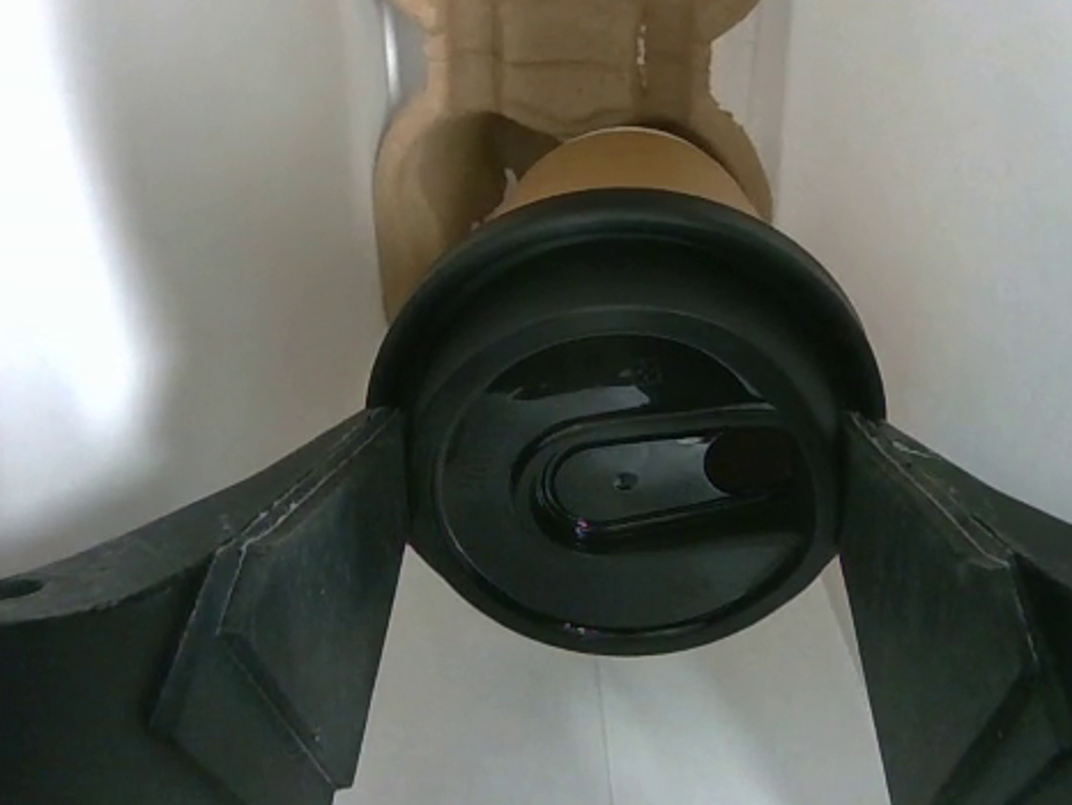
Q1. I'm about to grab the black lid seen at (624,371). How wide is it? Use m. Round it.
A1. 0.07 m

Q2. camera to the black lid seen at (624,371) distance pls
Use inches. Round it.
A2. 5 in

